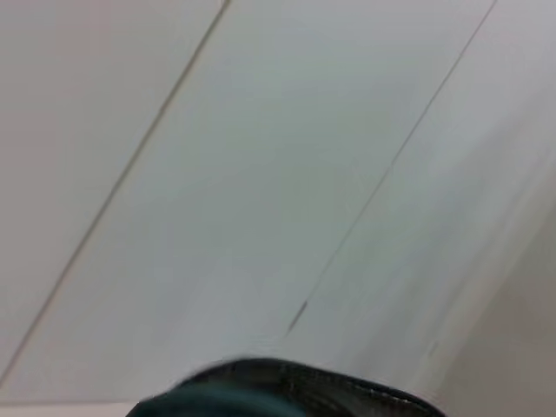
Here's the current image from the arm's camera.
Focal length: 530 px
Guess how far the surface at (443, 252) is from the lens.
105.9 cm.
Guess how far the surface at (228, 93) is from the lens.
44.0 cm.
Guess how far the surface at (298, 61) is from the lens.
48.4 cm.
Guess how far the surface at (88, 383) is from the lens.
48.0 cm.
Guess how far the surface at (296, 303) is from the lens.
70.4 cm.
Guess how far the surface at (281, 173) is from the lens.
54.4 cm.
